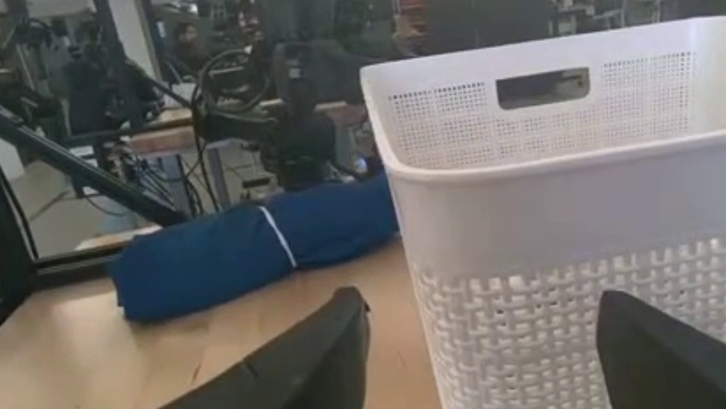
<question>Guess how far the point at [71, 90] is from the lens.
A: 0.968 m B: 10.162 m C: 2.119 m D: 4.641 m</question>
<answer>C</answer>
<question>How far into the scene is the point at [298, 182], counting from the camera?
A: 0.741 m B: 0.379 m C: 1.448 m D: 2.830 m</question>
<answer>A</answer>
<question>The point at [11, 97] or the point at [585, 198], farther from camera?
A: the point at [11, 97] B: the point at [585, 198]</question>
<answer>A</answer>
<question>The point at [298, 182] from the point at [11, 97], distance?
A: 3.106 m B: 1.496 m</question>
<answer>B</answer>
